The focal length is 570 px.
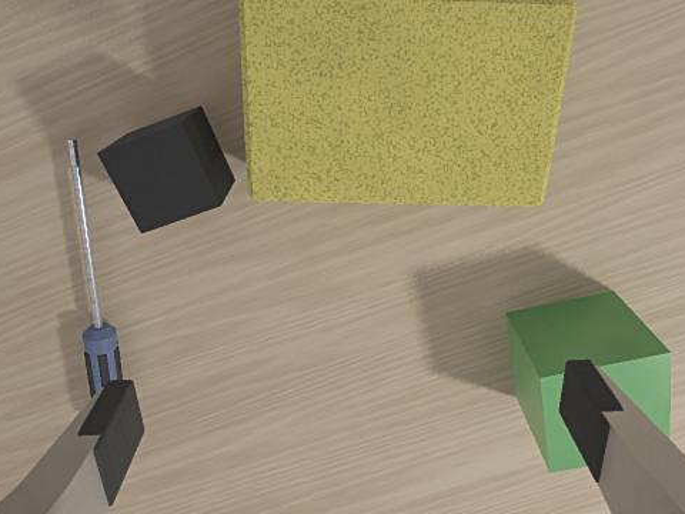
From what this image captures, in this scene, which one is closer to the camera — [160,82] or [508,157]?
[508,157]

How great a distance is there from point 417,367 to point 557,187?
0.101 metres

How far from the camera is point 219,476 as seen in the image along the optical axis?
0.291 metres

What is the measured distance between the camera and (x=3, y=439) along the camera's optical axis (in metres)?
0.279

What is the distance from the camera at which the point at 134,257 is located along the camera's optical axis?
9.46 inches

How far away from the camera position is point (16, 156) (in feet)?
0.729

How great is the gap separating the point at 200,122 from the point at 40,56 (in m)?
0.061

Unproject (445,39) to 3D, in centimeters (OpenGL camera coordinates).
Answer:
(3.1, 6.6, -17.2)

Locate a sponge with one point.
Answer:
[403, 99]

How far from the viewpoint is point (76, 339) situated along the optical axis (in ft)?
0.841

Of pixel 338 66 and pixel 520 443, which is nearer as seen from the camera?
pixel 338 66

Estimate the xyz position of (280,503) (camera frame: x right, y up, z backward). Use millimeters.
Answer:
(-32, -128, -299)

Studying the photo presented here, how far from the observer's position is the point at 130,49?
0.206 metres

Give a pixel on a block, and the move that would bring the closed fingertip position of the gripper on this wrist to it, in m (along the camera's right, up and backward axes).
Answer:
(169, 170), offset (-0.060, 0.060, -0.063)

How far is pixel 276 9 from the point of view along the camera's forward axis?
16.8 cm

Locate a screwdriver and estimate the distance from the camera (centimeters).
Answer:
(99, 331), 24.2 centimeters

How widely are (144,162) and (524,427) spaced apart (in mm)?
212

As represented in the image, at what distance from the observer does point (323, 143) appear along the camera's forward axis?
0.606 ft

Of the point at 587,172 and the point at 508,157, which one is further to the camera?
the point at 587,172
